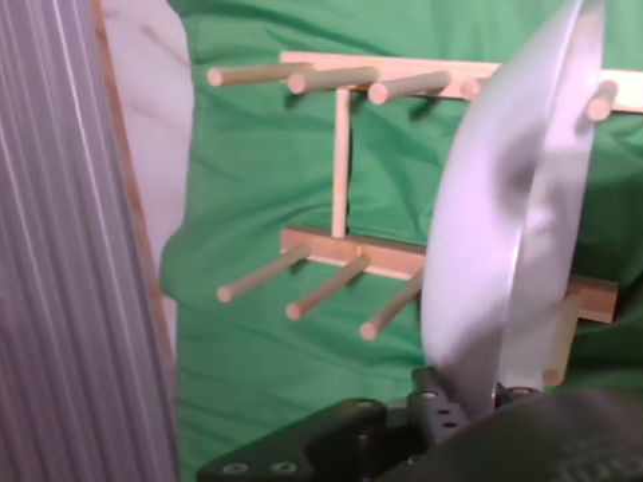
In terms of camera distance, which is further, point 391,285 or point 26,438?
point 26,438

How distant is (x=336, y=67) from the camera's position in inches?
14.62

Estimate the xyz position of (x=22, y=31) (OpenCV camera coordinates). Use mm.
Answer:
(-234, -164, 488)

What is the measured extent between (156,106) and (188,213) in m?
0.08

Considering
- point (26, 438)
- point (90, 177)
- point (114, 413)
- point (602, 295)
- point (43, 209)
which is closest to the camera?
point (602, 295)

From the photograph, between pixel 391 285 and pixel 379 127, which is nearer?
pixel 379 127

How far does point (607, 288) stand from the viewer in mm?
321

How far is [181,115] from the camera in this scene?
17.55 inches

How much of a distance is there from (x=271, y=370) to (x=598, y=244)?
257 millimetres

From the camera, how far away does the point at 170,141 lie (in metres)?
0.46

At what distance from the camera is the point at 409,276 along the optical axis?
0.38m

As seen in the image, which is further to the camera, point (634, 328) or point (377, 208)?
point (377, 208)

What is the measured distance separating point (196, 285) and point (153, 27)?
19.1cm

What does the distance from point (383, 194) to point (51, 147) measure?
0.29m

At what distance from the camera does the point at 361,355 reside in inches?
17.09

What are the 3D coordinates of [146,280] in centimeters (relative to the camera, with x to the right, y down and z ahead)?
(-14.5, 3.3, 51.3)

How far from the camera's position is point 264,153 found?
41.8cm

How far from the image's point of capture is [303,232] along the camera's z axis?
415 mm

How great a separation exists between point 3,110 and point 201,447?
331 mm

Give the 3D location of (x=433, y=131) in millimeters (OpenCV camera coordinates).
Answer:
(68, -66, 363)

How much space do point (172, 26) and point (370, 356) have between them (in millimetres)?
269

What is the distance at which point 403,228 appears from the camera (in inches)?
15.36

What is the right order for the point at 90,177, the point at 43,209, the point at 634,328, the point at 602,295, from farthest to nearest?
the point at 43,209
the point at 90,177
the point at 634,328
the point at 602,295
